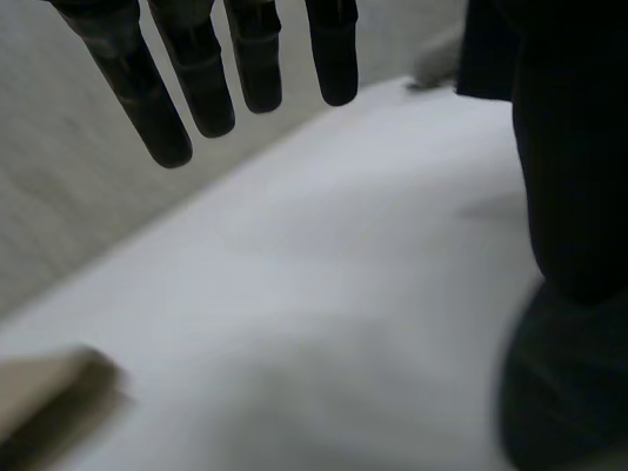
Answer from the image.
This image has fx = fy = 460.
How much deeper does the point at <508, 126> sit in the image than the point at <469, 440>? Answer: roughly 24.4 centimetres
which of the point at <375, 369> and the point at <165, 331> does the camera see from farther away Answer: the point at <165, 331>
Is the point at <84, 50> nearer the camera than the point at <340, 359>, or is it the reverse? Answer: the point at <340, 359>
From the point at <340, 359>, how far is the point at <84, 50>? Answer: roughly 53.2 centimetres
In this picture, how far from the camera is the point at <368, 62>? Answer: roughly 97.9 centimetres
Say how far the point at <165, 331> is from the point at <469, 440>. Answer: roughly 21.7 centimetres
